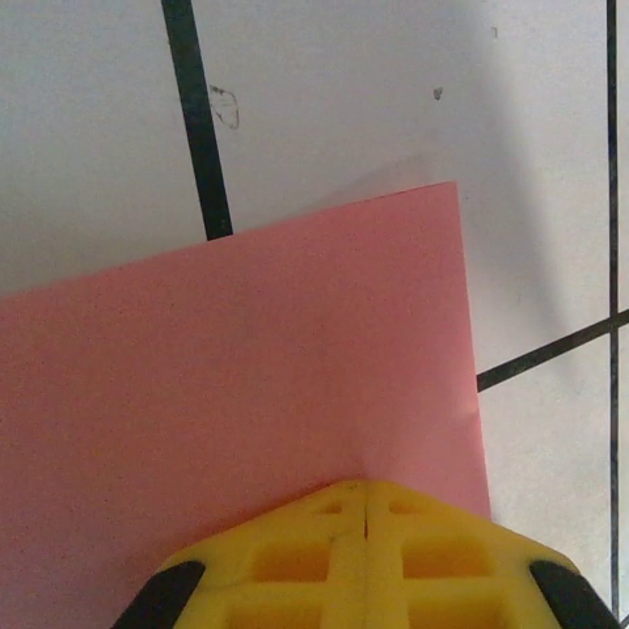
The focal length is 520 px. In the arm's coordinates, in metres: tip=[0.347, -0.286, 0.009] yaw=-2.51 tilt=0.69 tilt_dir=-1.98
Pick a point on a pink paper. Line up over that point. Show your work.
Pink paper: at (133, 409)
Going straight down, the gripper lands at: (358, 505)
Error right in the picture: about -0.037 m
Error up in the picture: about 0.025 m
Picture right, in the arm's axes = (cos(yaw), sin(yaw)) = (cos(-2.51), sin(-2.51)) = (-0.807, -0.590)
Picture up, in the arm's axes = (-sin(yaw), cos(yaw)) = (0.590, -0.807)
Move = error right * picture right + error up * picture up = -0.037 * (-0.807, -0.590) + 0.025 * (0.590, -0.807) = (0.045, 0.002) m
Goal = tip + move = (0.347, -0.286) + (0.045, 0.002) = (0.392, -0.284) m
Length of the move = sqrt(0.045^2 + 0.002^2) = 0.045 m
Lined up to begin with (within 0.02 m)? 0.045 >= 0.02, so no
